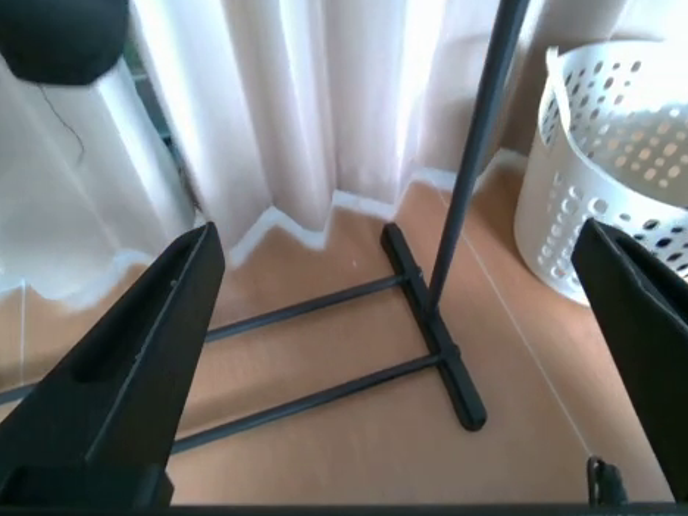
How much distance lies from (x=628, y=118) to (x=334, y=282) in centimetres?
64.6

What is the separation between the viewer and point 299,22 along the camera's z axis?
631 mm

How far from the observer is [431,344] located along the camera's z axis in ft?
2.730

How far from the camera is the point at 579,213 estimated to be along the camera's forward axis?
69.1cm

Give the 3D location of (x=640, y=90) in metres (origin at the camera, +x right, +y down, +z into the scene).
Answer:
(0.542, -0.307, 0.848)

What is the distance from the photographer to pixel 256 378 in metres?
0.817

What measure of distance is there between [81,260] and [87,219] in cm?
8.5

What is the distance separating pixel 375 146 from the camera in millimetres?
858

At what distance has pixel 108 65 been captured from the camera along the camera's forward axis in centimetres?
38.4

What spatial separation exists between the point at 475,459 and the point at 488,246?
0.414 meters

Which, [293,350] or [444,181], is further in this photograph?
[444,181]

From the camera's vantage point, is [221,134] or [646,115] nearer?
[221,134]

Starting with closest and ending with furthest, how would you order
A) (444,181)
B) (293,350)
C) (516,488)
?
(516,488), (293,350), (444,181)

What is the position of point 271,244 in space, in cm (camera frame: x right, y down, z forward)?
(-14.3, -2.7, 97.9)

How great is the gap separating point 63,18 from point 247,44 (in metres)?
0.361

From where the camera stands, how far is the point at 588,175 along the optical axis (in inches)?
24.78

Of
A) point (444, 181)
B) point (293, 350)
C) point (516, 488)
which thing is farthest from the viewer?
point (444, 181)

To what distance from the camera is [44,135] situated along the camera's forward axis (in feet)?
2.246

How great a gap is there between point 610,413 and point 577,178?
15.78 inches

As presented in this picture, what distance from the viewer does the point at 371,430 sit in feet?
2.516

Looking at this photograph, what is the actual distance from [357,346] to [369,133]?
37.2 centimetres

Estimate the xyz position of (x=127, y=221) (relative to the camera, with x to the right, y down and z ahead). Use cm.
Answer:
(-36.1, -6.2, 82.4)

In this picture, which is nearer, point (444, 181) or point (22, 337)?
point (22, 337)
